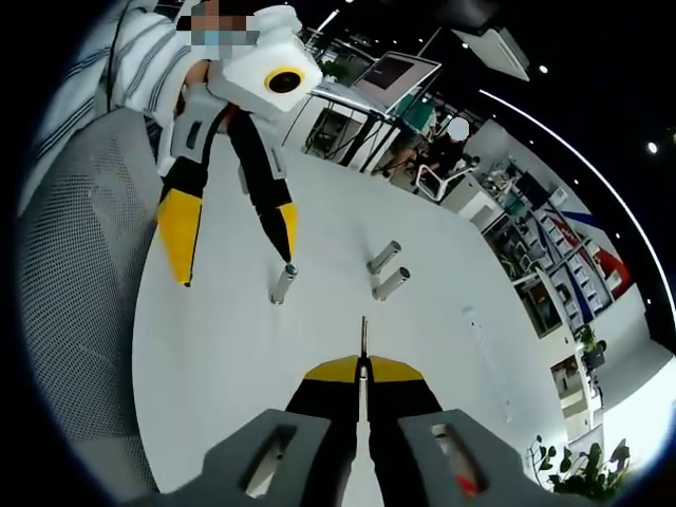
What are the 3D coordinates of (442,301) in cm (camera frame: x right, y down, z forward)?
(18.2, 8.7, 42.6)

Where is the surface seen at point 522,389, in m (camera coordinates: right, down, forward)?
(0.460, 0.354, 0.396)

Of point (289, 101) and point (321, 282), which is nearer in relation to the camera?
point (289, 101)

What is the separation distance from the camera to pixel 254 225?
11.74 inches

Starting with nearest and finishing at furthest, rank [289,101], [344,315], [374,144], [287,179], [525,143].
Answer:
[289,101] < [344,315] < [287,179] < [374,144] < [525,143]

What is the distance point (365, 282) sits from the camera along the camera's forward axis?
0.346 meters

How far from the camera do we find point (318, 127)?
2.174m

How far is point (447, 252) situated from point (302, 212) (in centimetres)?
41.5

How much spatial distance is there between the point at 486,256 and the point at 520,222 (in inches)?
183.96

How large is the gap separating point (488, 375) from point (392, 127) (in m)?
1.843

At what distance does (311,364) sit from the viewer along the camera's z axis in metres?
0.221

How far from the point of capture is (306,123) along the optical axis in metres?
1.594

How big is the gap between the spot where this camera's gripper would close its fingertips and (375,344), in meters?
0.166

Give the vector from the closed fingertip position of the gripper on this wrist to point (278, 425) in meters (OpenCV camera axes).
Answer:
(-0.026, -0.012, -0.075)

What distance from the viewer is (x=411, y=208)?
2.109 feet

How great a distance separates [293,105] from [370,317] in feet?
0.893

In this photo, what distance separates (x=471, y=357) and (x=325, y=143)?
254.9cm

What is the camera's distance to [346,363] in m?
0.099

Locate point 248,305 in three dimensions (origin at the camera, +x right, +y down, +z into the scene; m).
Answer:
(-0.115, 0.052, 0.225)

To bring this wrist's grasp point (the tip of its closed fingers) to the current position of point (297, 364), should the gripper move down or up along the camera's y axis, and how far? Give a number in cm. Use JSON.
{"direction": "down", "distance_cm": 5.0}

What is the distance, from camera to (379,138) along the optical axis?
6.015 feet

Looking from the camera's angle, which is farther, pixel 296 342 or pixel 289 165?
pixel 289 165

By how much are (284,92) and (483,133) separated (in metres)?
6.229

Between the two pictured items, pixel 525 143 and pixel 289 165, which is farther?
pixel 525 143

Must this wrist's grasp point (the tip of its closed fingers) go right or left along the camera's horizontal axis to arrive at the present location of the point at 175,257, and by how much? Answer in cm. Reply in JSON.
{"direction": "left", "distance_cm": 10.8}

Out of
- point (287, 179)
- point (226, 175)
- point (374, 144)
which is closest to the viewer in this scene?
point (226, 175)

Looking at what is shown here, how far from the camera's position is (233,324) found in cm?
20.3
